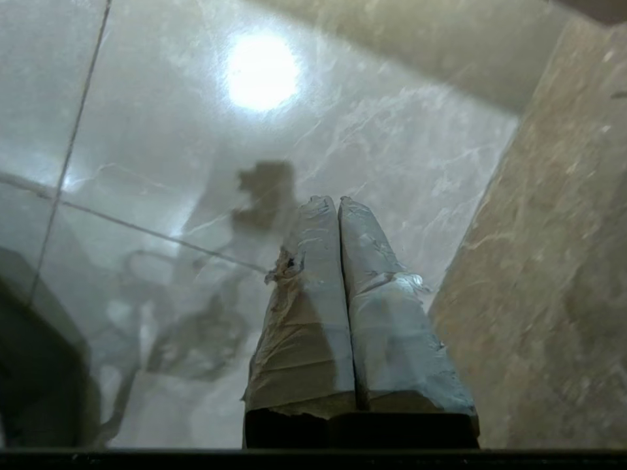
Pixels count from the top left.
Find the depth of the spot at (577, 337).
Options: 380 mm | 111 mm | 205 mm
380 mm
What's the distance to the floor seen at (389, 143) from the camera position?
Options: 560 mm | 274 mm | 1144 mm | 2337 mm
560 mm
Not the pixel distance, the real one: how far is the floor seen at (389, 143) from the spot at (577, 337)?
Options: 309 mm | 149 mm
309 mm
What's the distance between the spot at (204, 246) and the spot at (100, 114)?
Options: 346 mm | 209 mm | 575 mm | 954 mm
209 mm
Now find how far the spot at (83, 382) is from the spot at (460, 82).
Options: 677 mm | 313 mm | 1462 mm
677 mm
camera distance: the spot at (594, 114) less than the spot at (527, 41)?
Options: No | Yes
Yes
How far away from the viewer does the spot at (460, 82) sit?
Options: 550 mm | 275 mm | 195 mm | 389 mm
550 mm
